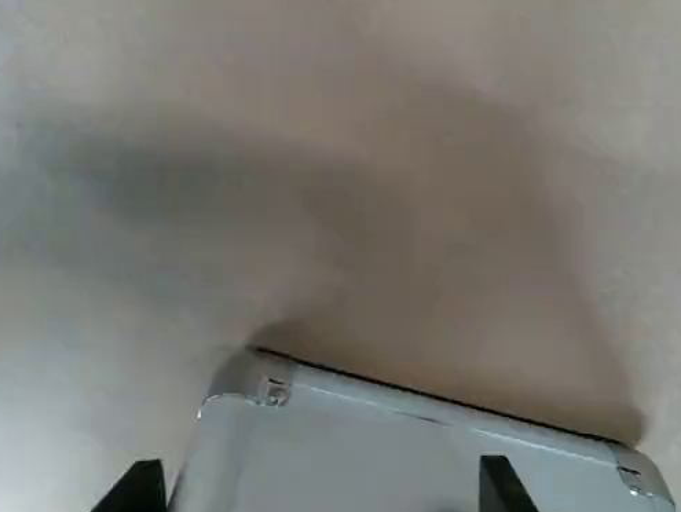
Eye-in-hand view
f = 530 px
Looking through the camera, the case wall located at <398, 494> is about 14.3 centimeters away.
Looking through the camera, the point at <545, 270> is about 14.7 centimeters away.
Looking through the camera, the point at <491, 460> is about 13.3 centimeters away.
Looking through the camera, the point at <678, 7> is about 10.6 centimeters away.
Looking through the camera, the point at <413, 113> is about 12.5 centimeters away.
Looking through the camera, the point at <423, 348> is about 17.0 centimeters away.
